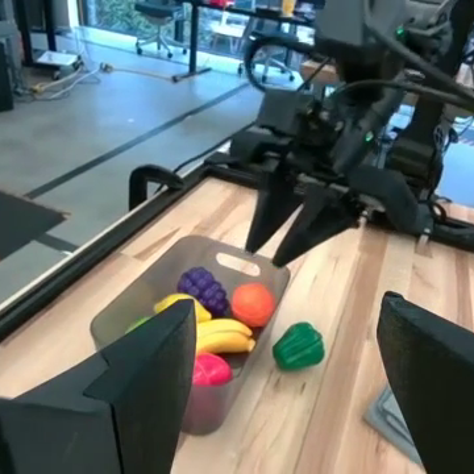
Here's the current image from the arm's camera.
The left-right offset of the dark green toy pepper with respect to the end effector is 4 cm right.
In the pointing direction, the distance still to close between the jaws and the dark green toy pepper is 28 cm.
